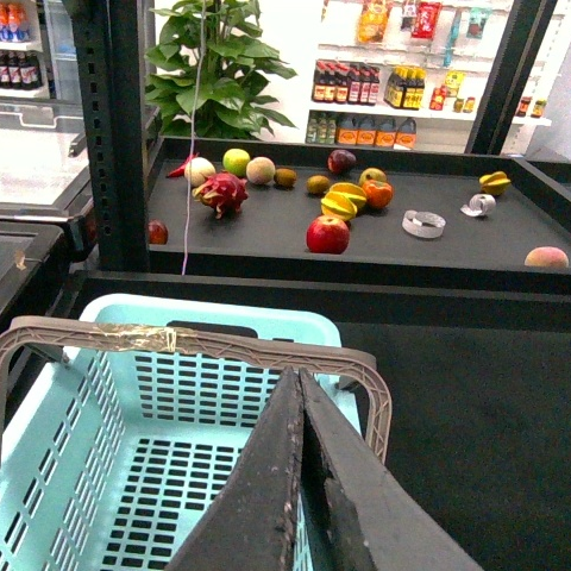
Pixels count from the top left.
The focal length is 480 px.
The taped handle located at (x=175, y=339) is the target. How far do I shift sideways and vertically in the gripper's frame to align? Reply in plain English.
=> The in-plane displacement from the gripper axis to the taped handle located at (x=175, y=339) amounts to 5.7 cm left and 12.1 cm down.
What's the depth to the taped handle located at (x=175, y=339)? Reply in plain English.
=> The z-distance from the camera to the taped handle located at (x=175, y=339) is 31.9 cm.
